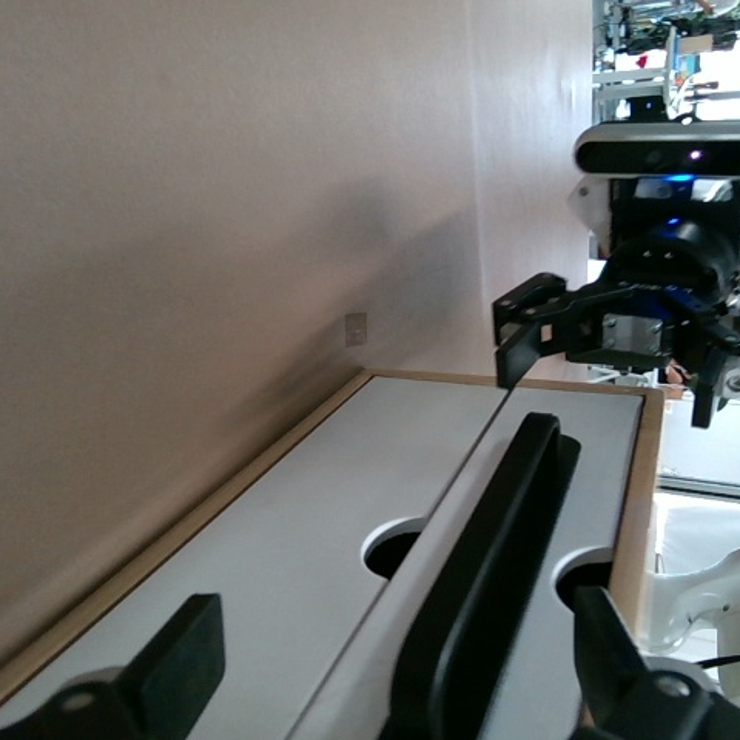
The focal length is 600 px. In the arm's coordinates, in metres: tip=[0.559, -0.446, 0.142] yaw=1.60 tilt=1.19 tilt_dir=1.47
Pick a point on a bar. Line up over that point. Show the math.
Bar: at (483, 603)
Spot straight below the gripper: (42, 520)
Offset right in the picture ≈ 0.041 m
Offset up in the picture ≈ -0.022 m
Picture right, in the arm's axes = (cos(yaw), sin(yaw)) = (cos(1.60), sin(1.60)) = (-0.029, 1.000)
Picture up, in the arm's axes = (-sin(yaw), cos(yaw)) = (-1.000, -0.029)
Move = offset right × picture right + offset up × picture up = 0.041 × (-0.029, 1.000) + (-0.022) × (-1.000, -0.029) = (0.021, 0.042) m
Goal = tip + move = (0.559, -0.446) + (0.021, 0.042) = (0.580, -0.404) m
Distance to move = √(0.021² + 0.042²) = 0.047 m
Lined up already (within 0.02 m)? 0.047 ≥ 0.02, so no
